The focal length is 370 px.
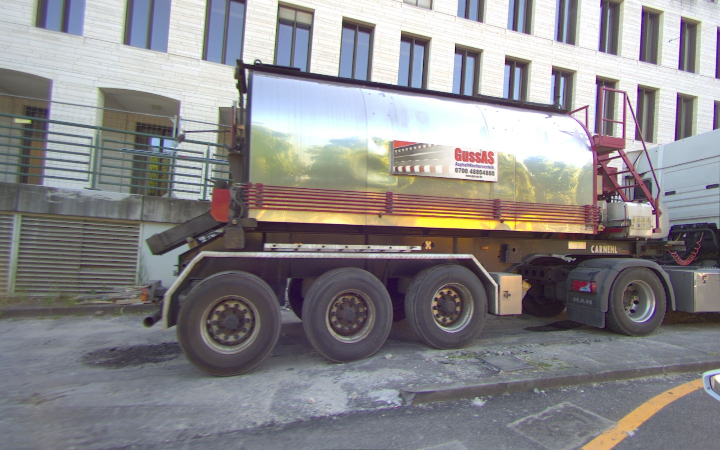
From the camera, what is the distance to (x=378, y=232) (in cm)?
513

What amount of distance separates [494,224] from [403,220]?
1.32m

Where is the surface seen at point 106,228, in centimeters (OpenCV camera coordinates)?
(-500, 2, 720)

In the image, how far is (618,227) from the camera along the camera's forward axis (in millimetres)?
5678

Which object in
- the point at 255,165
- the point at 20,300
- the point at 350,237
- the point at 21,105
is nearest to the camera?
the point at 255,165

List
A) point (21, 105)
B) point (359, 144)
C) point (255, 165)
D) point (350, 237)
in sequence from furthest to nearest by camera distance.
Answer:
point (21, 105) > point (350, 237) > point (359, 144) > point (255, 165)

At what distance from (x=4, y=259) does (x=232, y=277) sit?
19.3 feet

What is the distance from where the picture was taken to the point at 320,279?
13.7ft

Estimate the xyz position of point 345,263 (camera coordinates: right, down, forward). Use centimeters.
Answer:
(-22, 44, 473)

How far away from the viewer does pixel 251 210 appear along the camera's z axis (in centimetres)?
411

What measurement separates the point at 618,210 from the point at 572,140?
134 cm

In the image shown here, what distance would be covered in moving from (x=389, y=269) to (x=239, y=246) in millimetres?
1938

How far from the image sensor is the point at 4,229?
21.9 feet

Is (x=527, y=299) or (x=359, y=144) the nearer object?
(x=359, y=144)

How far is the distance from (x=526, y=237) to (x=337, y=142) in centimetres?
325

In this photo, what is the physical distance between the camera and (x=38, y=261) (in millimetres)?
6855

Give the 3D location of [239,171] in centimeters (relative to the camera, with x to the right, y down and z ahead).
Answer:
(-141, -62, 423)

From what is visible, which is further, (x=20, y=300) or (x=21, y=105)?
(x=21, y=105)

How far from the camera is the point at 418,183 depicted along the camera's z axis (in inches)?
182

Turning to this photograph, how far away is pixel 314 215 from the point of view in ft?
14.2

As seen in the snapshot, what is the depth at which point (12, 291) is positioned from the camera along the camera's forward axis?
6671 mm

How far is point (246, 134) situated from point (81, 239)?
5091mm

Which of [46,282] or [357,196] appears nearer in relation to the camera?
[357,196]
